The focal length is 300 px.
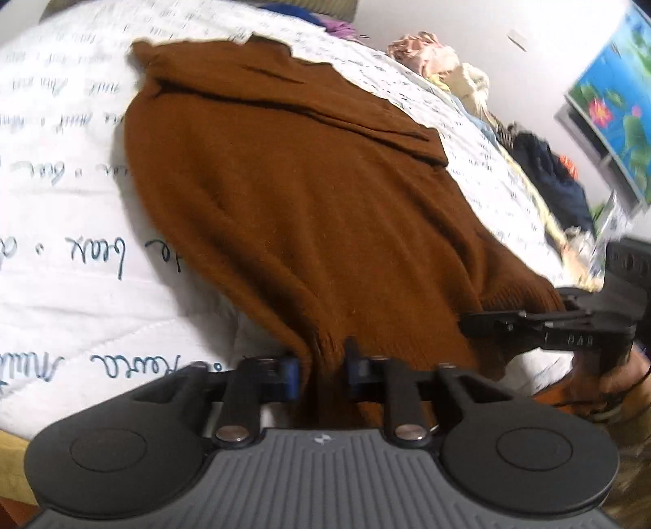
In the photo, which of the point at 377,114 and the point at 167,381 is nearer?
the point at 167,381

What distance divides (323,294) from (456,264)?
15.3cm

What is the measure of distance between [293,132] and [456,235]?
0.626 ft

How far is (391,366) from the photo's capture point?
0.309 ft

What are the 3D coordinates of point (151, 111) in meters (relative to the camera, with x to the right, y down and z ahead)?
(-0.139, -0.128, 0.194)

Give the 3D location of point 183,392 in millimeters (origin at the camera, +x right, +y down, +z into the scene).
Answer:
(-39, 34, 74)

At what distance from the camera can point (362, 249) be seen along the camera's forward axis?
0.692 feet

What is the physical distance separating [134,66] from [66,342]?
29.8 centimetres

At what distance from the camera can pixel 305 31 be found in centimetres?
57.5

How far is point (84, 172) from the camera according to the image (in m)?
0.144

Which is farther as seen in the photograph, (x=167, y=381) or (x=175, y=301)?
(x=175, y=301)

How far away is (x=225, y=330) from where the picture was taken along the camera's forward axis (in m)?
0.136

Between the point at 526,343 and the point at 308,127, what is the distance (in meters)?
0.280

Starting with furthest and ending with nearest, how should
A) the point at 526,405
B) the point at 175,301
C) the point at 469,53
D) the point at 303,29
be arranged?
1. the point at 469,53
2. the point at 303,29
3. the point at 175,301
4. the point at 526,405

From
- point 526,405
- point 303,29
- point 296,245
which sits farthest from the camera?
point 303,29

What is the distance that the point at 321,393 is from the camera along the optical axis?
122mm

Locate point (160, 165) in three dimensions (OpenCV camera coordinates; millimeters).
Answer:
(-103, -66, 166)

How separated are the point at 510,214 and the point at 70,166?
59.5 centimetres

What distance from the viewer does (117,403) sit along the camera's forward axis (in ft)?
0.200

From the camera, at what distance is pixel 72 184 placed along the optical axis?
0.135 meters

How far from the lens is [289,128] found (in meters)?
0.272

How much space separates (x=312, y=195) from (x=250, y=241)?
0.295 feet
